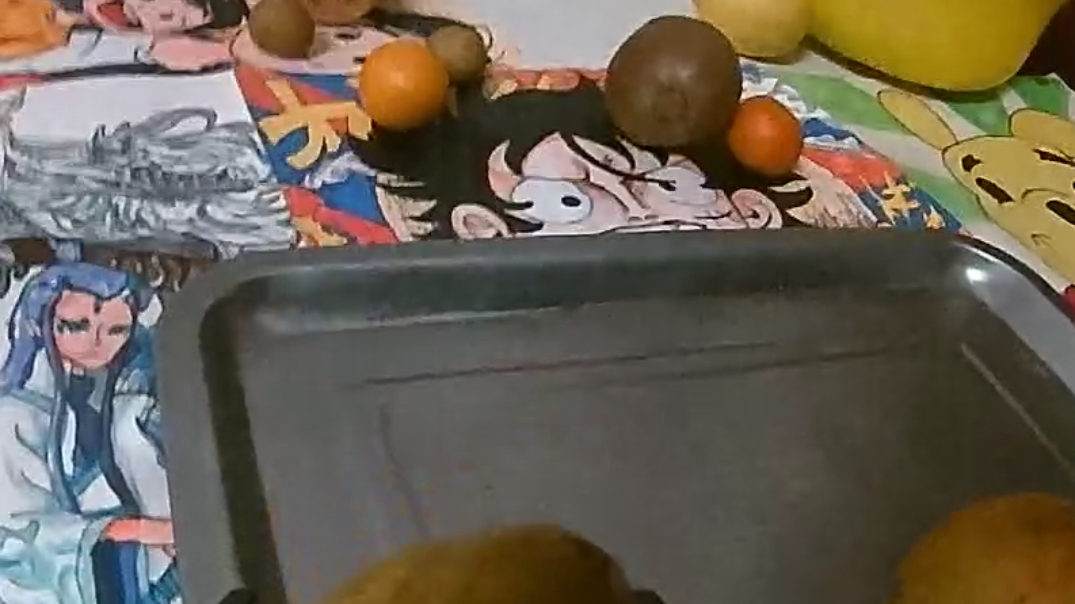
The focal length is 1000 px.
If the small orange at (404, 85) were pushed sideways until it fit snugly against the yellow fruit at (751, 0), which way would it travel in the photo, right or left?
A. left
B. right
B
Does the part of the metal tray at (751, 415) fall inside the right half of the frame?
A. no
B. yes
B
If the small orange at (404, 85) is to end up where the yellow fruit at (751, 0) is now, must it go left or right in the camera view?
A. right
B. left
A
